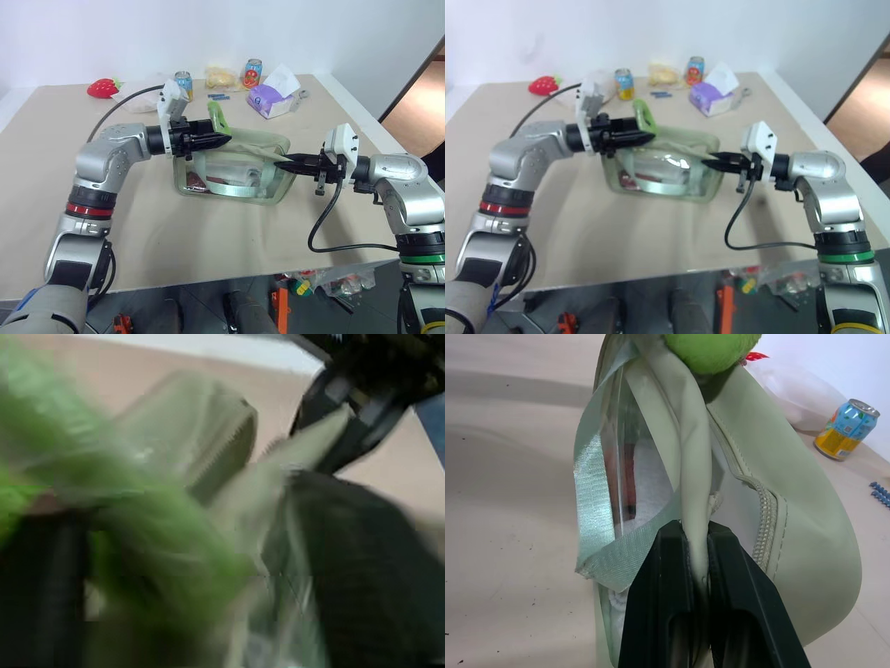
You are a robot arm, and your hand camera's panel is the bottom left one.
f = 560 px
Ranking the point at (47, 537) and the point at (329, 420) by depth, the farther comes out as the point at (329, 420).
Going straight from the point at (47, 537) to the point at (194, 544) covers 0.029 m.
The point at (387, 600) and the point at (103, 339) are 0.599 m apart.
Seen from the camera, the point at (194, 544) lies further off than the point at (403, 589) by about 0.024 m.
